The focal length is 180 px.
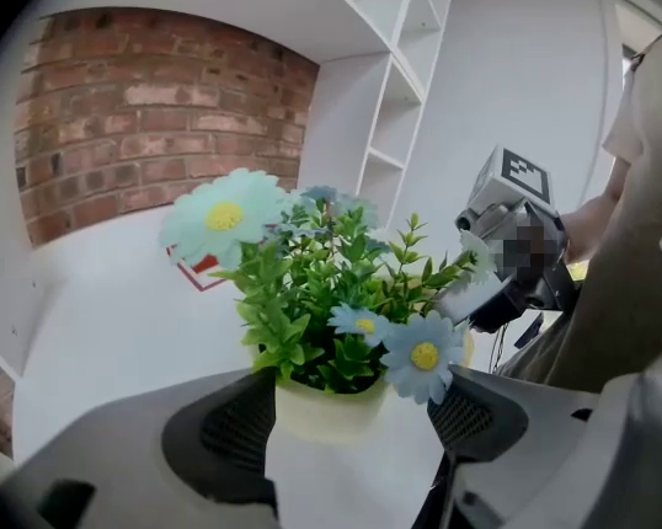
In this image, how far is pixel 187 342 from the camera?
0.598 ft

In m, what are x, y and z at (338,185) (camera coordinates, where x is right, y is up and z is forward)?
(0.019, 0.216, 0.487)

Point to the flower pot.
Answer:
(329,405)

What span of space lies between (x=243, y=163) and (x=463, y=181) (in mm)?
891

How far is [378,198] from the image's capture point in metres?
0.71

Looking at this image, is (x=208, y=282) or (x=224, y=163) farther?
(x=224, y=163)

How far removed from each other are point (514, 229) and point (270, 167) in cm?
64.9

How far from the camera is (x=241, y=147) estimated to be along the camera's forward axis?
47.1 centimetres

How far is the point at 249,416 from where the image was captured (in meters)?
0.05

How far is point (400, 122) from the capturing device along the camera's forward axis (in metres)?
0.56

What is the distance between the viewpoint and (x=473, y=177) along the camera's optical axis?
666 millimetres

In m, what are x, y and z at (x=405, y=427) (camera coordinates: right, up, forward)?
(0.068, -0.158, 0.132)

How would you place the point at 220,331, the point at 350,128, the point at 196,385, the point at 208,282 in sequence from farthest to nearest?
the point at 350,128
the point at 208,282
the point at 220,331
the point at 196,385

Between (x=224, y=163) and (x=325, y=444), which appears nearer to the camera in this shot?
(x=325, y=444)

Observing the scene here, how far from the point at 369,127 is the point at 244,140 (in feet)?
1.15

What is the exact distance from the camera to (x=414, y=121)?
0.53 m

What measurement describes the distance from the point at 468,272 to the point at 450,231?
0.87m

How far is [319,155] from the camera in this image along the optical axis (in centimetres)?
50.3
